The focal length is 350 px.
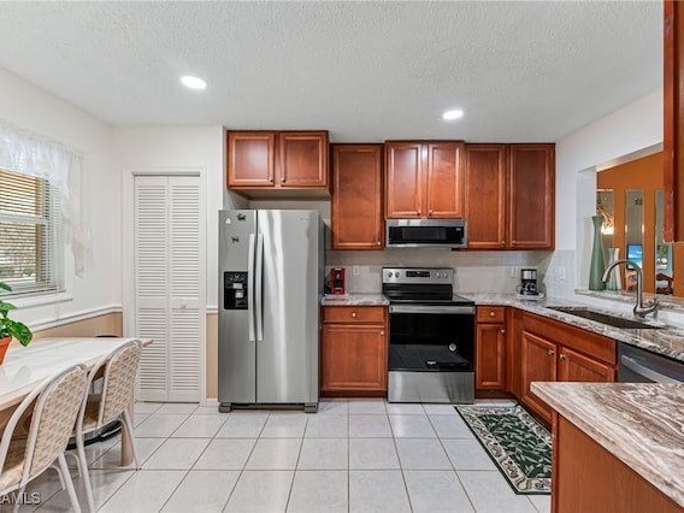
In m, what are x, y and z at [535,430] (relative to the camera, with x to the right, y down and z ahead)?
(1.47, 1.32, 2.61)

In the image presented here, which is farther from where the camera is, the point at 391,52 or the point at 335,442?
the point at 335,442

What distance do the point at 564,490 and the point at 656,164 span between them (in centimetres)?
431

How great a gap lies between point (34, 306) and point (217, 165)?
1663mm

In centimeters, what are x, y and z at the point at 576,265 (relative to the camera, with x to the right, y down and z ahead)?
(212, 8, 312)

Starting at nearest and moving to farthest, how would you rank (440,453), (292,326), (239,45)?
(239,45) < (440,453) < (292,326)

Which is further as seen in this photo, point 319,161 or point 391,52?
point 319,161

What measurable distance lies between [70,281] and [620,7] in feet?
12.3

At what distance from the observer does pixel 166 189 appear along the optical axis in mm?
3100

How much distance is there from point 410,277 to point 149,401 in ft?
9.00

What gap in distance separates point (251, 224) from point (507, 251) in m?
2.63

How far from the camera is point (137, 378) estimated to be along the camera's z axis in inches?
123

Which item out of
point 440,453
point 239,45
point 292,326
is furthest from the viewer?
point 292,326

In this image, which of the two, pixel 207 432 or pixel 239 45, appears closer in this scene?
pixel 239 45

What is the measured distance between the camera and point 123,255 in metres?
3.09

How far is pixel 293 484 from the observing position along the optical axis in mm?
2013

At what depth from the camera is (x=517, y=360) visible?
9.91 feet

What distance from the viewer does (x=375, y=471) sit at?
214 centimetres

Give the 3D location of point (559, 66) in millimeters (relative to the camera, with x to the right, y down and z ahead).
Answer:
(1275, -1112, 2019)

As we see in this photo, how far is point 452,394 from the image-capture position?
3.11m

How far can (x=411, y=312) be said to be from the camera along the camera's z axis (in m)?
3.10

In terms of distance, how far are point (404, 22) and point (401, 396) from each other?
281 cm

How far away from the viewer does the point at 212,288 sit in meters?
3.06
